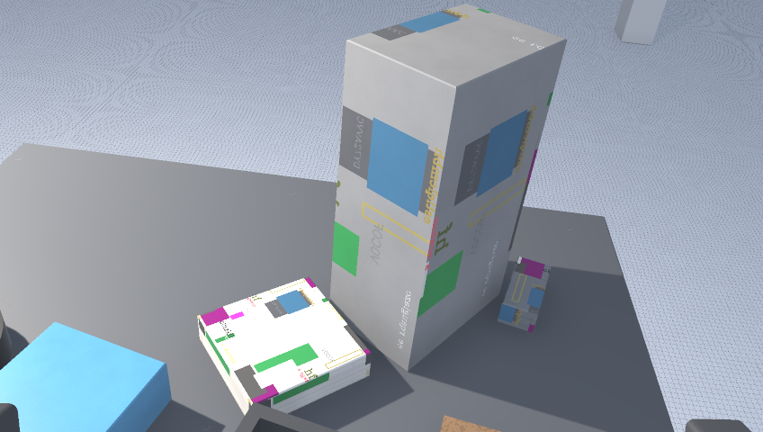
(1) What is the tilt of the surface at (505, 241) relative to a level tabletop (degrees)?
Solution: 90
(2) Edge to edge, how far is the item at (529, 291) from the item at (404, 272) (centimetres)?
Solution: 0.5
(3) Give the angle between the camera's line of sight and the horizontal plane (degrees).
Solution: 36
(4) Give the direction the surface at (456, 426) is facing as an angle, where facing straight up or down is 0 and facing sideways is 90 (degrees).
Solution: 0
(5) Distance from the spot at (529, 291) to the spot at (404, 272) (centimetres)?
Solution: 13.9
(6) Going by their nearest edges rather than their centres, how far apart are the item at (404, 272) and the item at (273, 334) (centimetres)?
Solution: 0.7
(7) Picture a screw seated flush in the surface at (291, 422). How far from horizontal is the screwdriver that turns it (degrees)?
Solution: 90
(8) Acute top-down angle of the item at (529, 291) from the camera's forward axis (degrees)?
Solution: 17
